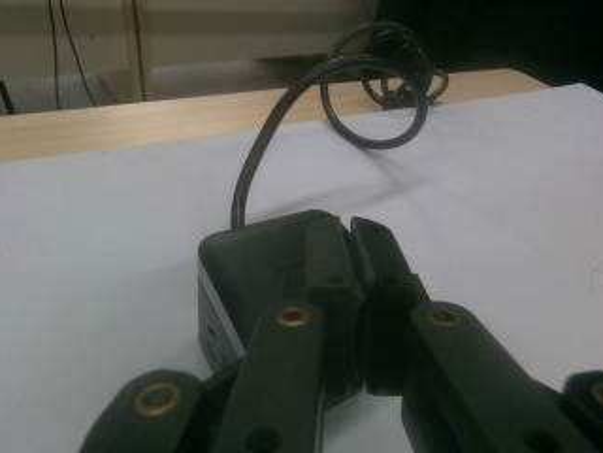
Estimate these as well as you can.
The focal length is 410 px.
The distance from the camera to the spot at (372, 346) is 7.8 centimetres.
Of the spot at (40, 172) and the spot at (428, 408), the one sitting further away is the spot at (40, 172).
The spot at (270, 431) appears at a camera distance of 4.9 centimetres.
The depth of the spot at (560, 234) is 28.3 centimetres.
